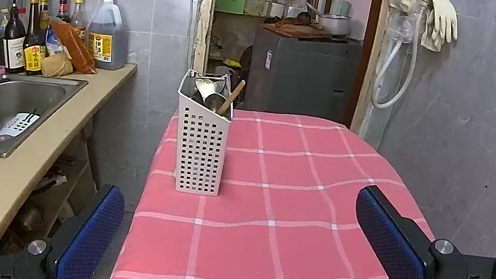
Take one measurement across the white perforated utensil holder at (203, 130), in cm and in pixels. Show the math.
Real size: about 7.1 cm
Opposite edges: (177, 132), (228, 133)
Size in pixels = sqrt((228 - 177)^2 + (133 - 132)^2) = 51 px
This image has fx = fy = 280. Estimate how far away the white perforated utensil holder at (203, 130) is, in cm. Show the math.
Distance = focal length * real size / size in pixels = 280 * 7.1 / 51 = 39.0 cm
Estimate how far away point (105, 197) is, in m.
0.095
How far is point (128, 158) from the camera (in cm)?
112.2
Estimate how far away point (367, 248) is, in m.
0.343
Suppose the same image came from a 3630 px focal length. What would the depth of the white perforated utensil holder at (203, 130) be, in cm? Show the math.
Distance = focal length * real size / size in pixels = 3630 * 7.1 / 51 = 505.4 cm
